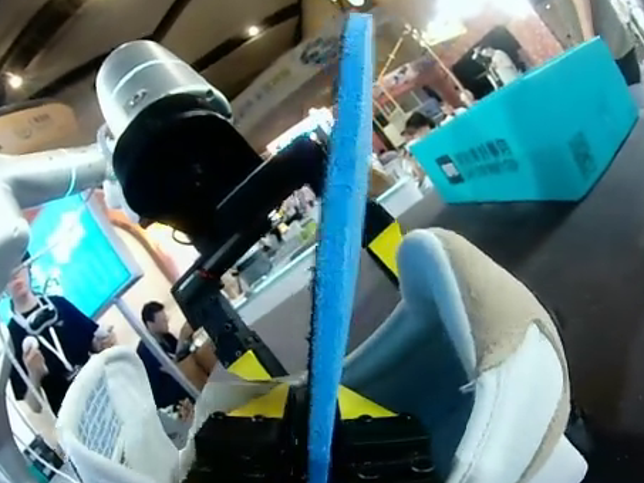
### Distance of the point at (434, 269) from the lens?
0.09 m or so.

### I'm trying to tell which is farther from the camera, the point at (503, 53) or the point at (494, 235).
the point at (503, 53)

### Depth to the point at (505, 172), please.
It's 0.34 m away.

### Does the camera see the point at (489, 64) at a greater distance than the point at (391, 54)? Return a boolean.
false

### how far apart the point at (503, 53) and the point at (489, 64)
They're about 0.55 m apart.

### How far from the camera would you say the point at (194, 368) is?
Maybe 1.70 m.

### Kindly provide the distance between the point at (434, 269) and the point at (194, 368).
Just about 2.01 m.

